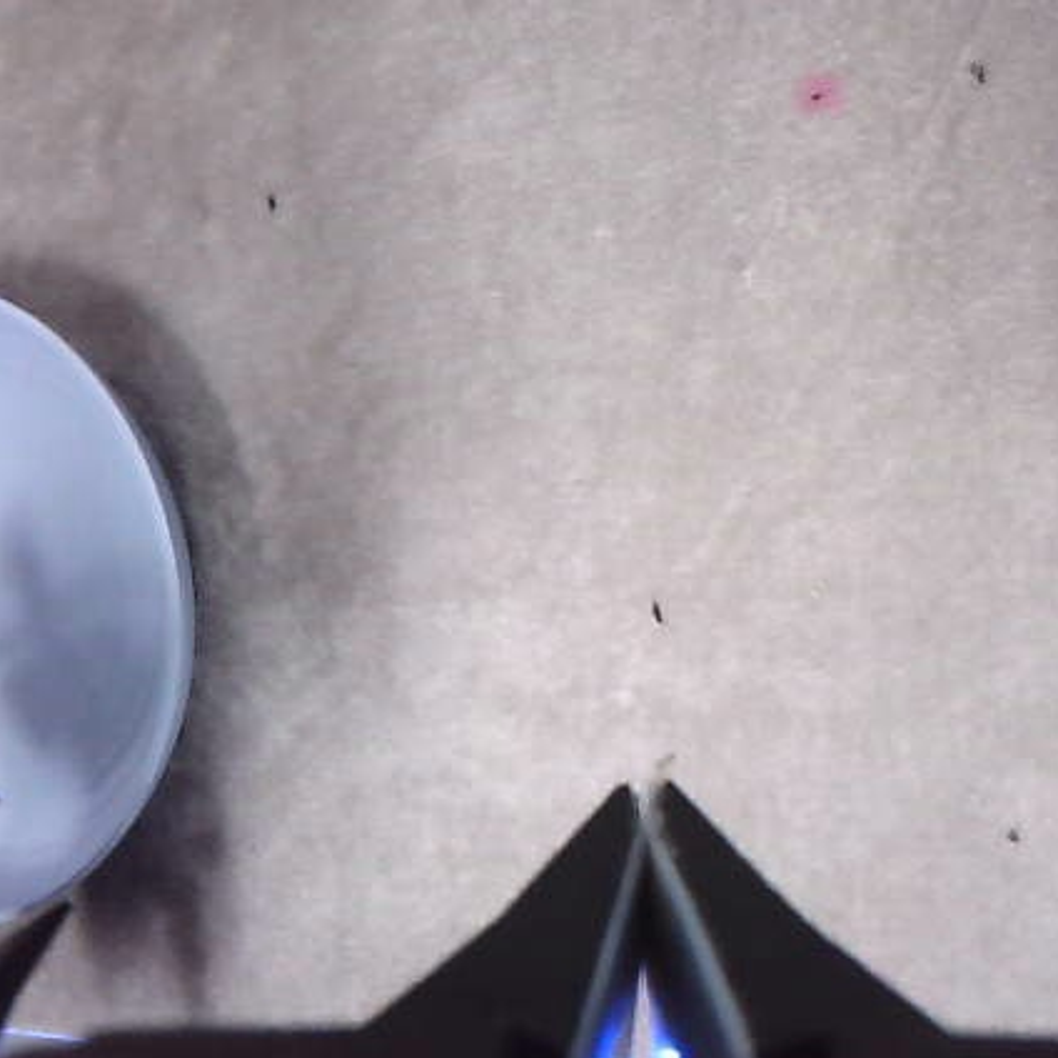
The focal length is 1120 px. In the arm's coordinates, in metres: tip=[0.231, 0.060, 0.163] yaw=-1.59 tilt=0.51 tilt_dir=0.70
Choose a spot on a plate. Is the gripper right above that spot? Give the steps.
Plate: at (13, 585)
Where the gripper would land: (864, 701)
Offset right in the image ~ -0.283 m
Offset up in the image ~ 0.027 m
Image right, in the arm's axes = (cos(yaw), sin(yaw)) = (cos(-1.59), sin(-1.59)) = (-0.019, -1.000)
Image up, in the arm's axes = (-sin(yaw), cos(yaw)) = (1.000, -0.019)
Move = offset right * image right + offset up * image up = -0.283 * (-0.019, -1.000) + 0.027 * (1.000, -0.019) = (0.032, 0.282) m
Target = tip + move = (0.231, 0.060) + (0.032, 0.282) = (0.263, 0.342) m
Length of the move = sqrt(0.032**2 + 0.282**2) = 0.284 m
Lined up (within 0.02 m)? 0.284 >= 0.02, so no
